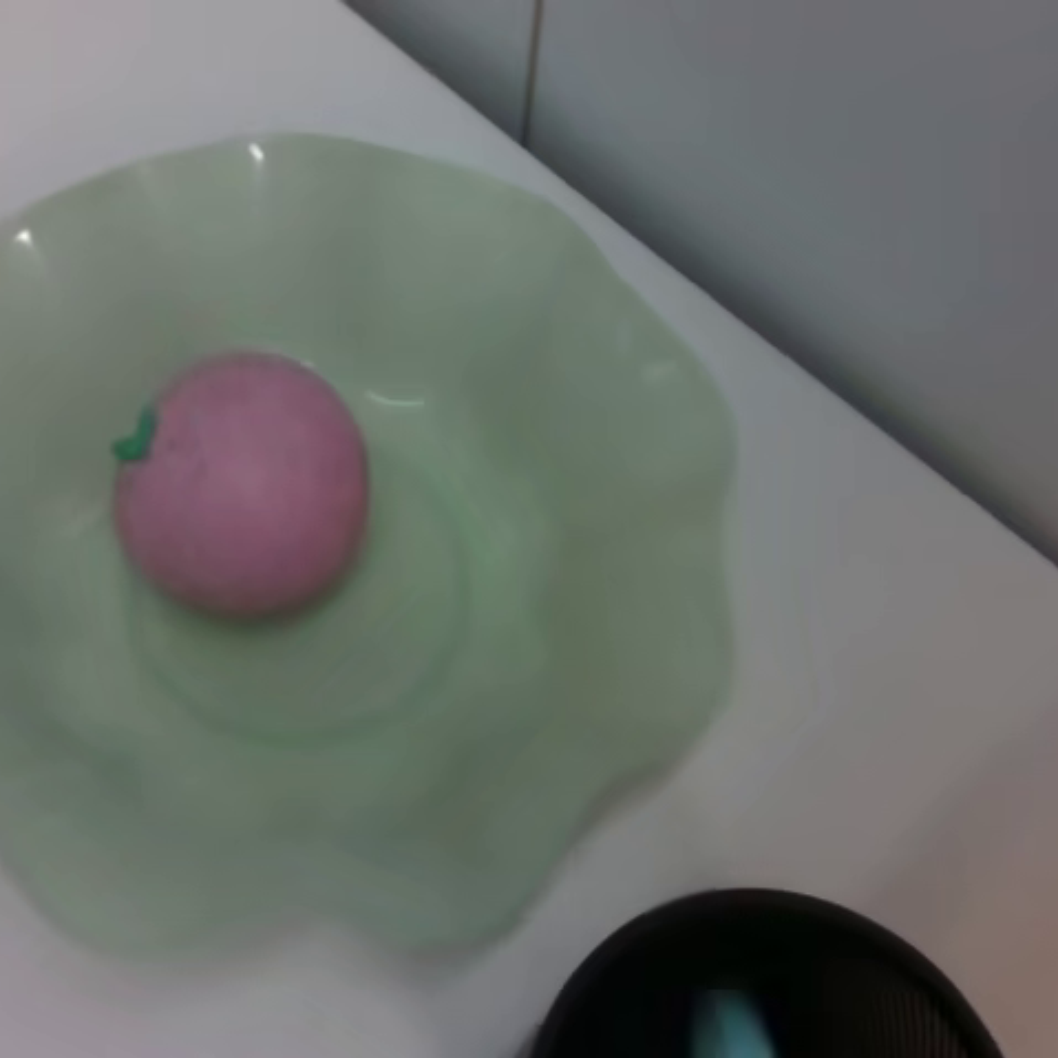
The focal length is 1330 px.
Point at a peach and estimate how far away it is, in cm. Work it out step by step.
Location: (241, 484)
Edges: (240, 354), (240, 617)
Apparent size = 617 - 354 = 263 px
Actual size: about 6.6 cm
Distance from the camera = focal length * actual size / apparent size = 1330 * 6.6 / 263 = 33.4 cm
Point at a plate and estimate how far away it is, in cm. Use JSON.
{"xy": [590, 553], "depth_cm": 34.8}
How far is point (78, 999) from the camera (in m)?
0.318
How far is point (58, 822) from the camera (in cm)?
33.6
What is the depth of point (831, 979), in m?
0.245
